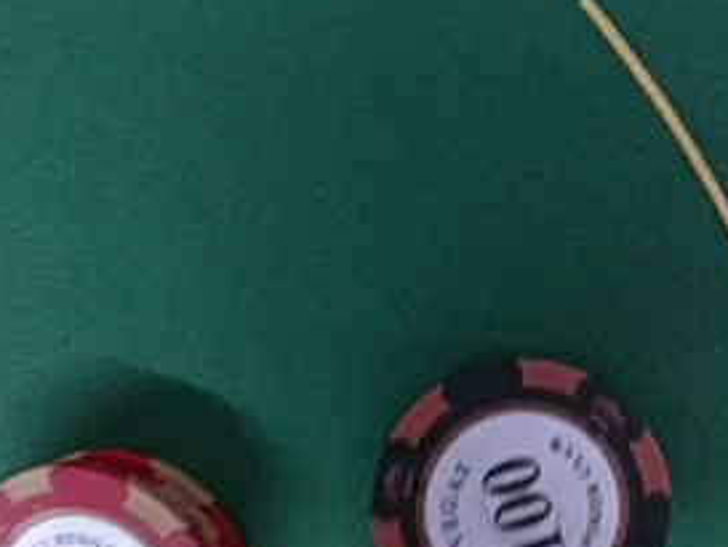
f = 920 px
Prompt: Tell me the distance from the camera to point column 369, row 516. Use inches.
Response: 5.0 inches.

Prompt: At what distance from the camera does point column 65, row 76 appear (inches)?
Response: 5.0 inches.

Prompt: In this picture, how far from the camera is point column 6, row 361 (inches)?
Response: 5.2 inches.

